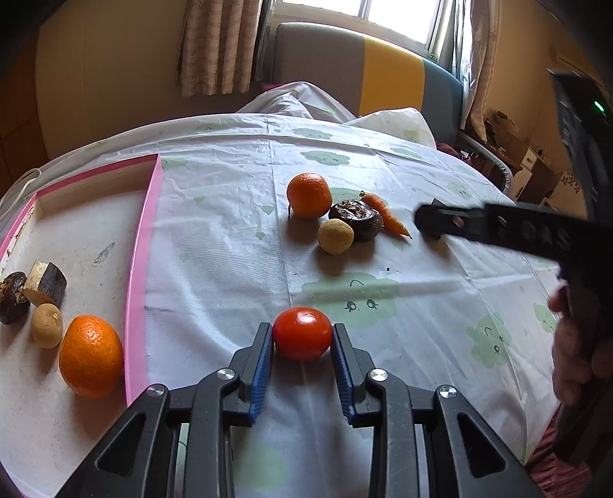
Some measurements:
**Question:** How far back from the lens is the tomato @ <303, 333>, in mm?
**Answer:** 106 mm

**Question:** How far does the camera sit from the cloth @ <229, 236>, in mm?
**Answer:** 169 mm

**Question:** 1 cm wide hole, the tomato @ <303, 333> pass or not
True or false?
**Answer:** false

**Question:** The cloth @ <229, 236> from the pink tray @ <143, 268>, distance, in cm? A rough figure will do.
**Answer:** 7 cm

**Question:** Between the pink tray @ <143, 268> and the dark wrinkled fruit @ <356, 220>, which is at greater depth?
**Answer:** the dark wrinkled fruit

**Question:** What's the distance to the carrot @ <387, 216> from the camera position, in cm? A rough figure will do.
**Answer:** 20 cm

